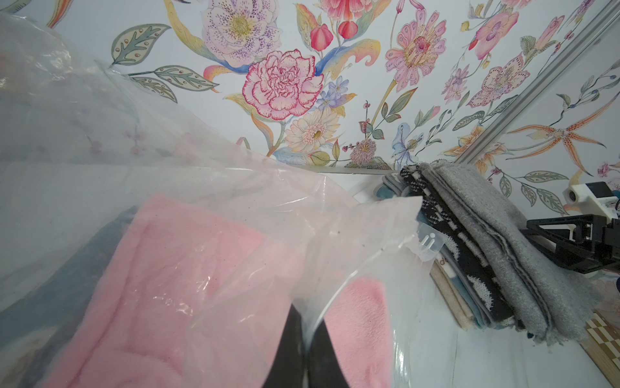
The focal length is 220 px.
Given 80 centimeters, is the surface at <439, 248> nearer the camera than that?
Yes.
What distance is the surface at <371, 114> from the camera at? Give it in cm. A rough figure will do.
Roughly 55 centimeters.
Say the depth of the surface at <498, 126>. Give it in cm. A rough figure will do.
It's about 74 centimeters away.
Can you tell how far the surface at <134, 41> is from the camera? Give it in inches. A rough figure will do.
Approximately 12 inches.
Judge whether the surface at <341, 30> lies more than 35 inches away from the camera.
No.
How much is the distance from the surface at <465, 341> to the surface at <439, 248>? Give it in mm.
Close to 147 millimeters.
